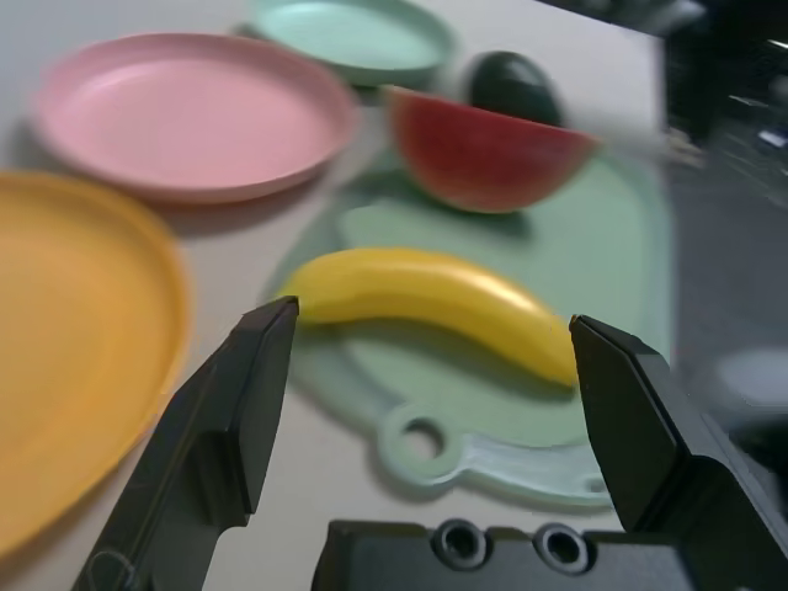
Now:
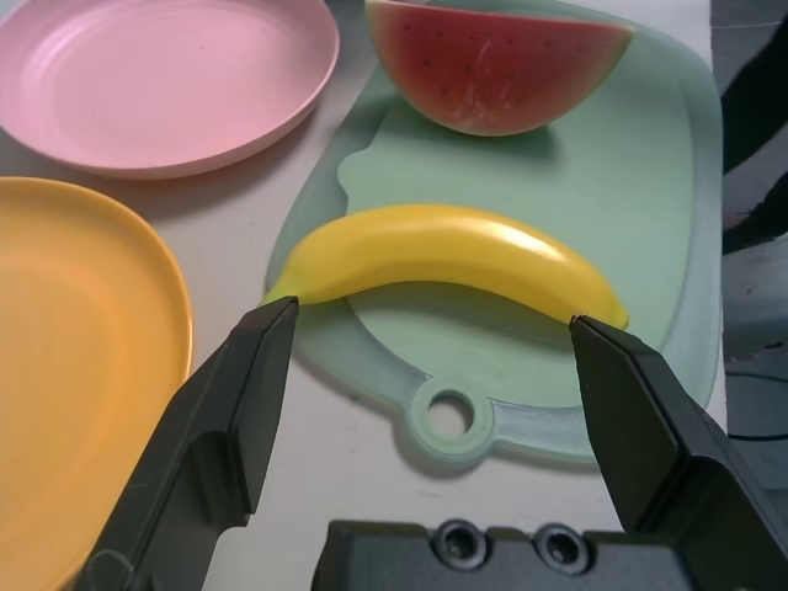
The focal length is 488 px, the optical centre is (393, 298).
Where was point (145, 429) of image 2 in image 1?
[123, 417]
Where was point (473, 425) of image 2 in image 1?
[444, 452]
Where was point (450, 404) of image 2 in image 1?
[422, 432]
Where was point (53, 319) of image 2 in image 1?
[48, 305]
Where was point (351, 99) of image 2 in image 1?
[357, 167]
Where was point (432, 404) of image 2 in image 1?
[406, 430]
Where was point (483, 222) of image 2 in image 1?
[469, 271]
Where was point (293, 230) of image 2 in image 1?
[292, 264]
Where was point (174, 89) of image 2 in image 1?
[199, 134]
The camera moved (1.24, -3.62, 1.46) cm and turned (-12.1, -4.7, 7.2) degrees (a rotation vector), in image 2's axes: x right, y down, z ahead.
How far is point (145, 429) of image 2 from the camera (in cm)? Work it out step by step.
In image 1: (123, 417)
Lens distortion: small
With the camera's turn undone = (123, 417) rotated by (12.1, 4.7, -7.2) degrees = (190, 337)
Parallax in y = 337 − 429 = -92 px
Pixels from centre = 337 − 298 = 39 px
Depth = (focal length × move down − pixels from centre × move ahead) ÷ parallax = (488 × (-3.62) − 39 × 1.46) ÷ (-92) = (-1766.56 − 56.94) ÷ (-92) = -1823.5 ÷ (-92) = 19.8 cm
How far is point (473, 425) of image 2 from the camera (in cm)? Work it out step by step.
In image 1: (444, 452)
Lens distortion: small
With the camera's turn undone = (444, 452) rotated by (12.1, 4.7, -7.2) degrees = (494, 336)
Parallax in y = 336 − 425 = -89 px
Pixels from centre = 336 − 298 = 38 px
Depth = (focal length × move down − pixels from centre × move ahead) ÷ parallax = (488 × (-3.62) − 38 × 1.46) ÷ (-89) = (-1766.56 − 55.48) ÷ (-89) = -1822.04 ÷ (-89) = 20.5 cm
